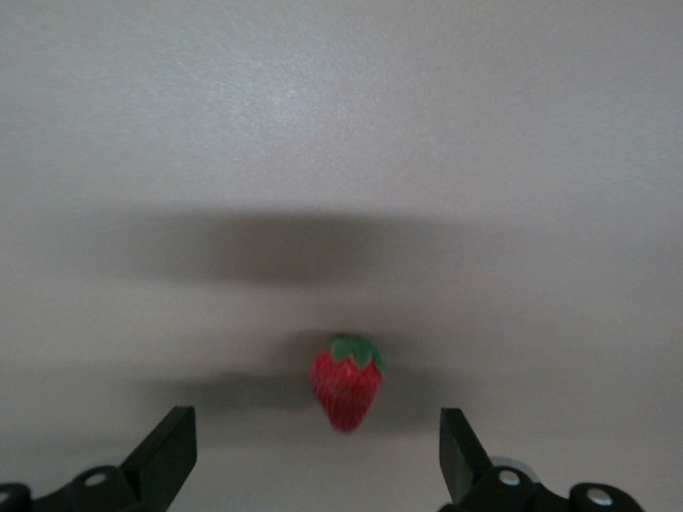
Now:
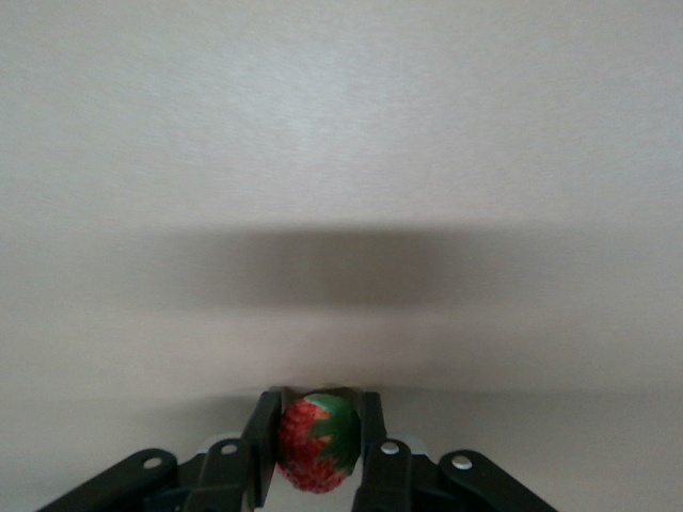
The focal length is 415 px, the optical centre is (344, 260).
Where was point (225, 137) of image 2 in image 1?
[158, 187]
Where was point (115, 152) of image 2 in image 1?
[54, 190]
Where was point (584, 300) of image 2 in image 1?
[445, 339]
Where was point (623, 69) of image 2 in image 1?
[485, 168]
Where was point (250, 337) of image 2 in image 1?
[169, 356]
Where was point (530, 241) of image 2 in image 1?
[407, 292]
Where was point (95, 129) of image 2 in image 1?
[35, 168]
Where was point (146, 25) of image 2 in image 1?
[91, 84]
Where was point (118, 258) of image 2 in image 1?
[51, 283]
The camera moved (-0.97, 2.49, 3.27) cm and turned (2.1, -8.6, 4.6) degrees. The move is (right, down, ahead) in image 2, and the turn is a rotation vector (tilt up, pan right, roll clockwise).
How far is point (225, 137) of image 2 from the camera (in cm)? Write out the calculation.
Match in image 1: (158, 187)
Lens distortion: small
Without the rotation = (158, 187) rotated by (-2.1, 8.6, -4.6) degrees = (225, 218)
Disparity in y = 218 − 137 = 81 px
Pixels from centre = 218 − 260 = -42 px
Depth = (focal length × move down − pixels from centre × move ahead) ÷ disparity = (415 × 2.49 − (-42) × 3.27) ÷ 81 = (1033.35 − (-137.34)) ÷ 81 = 1170.69 ÷ 81 = 14.5 cm
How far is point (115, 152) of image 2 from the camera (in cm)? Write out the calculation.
Match in image 1: (54, 190)
Lens distortion: small
Without the rotation = (54, 190) rotated by (-2.1, 8.6, -4.6) degrees = (136, 230)
Disparity in y = 230 − 152 = 78 px
Pixels from centre = 230 − 260 = -30 px
Depth = (focal length × move down − pixels from centre × move ahead) ÷ disparity = (415 × 2.49 − (-30) × 3.27) ÷ 78 = (1033.35 − (-98.1)) ÷ 78 = 1131.45 ÷ 78 = 14.5 cm
